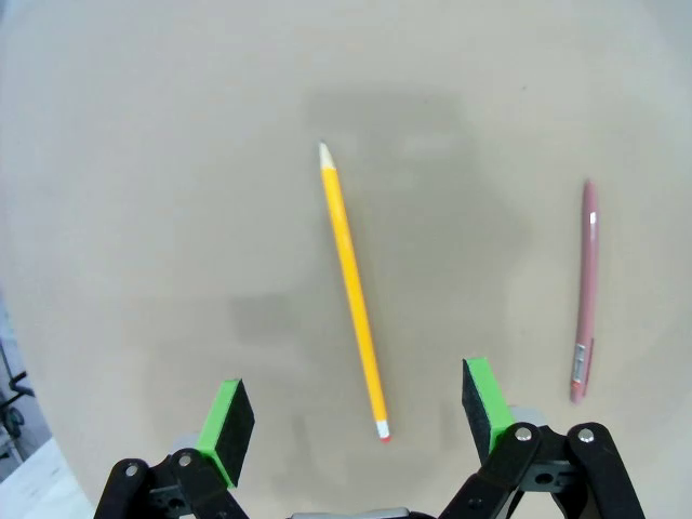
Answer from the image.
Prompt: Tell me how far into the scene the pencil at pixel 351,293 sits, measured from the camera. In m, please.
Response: 0.213

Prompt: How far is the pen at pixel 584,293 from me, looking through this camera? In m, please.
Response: 0.204

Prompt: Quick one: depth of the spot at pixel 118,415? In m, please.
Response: 0.262

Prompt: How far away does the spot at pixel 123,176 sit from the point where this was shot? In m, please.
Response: 0.217

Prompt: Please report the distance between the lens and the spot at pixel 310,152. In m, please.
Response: 0.204

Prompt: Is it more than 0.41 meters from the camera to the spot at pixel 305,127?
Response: No

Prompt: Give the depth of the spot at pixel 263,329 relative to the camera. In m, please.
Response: 0.230

